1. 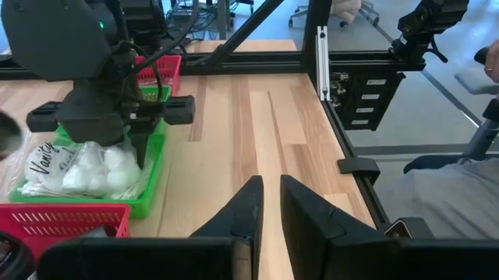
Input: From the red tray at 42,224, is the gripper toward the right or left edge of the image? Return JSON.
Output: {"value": "right"}
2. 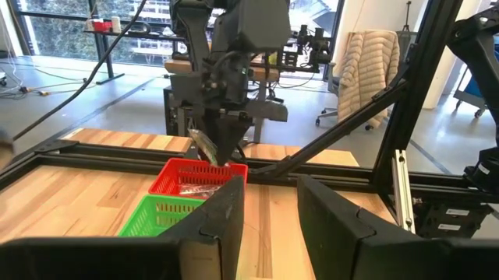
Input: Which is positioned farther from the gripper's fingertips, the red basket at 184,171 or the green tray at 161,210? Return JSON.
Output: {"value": "red basket"}
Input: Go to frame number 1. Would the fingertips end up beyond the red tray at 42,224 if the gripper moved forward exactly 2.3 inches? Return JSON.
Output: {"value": false}
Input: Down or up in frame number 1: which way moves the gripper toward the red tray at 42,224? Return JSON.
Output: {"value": "down"}
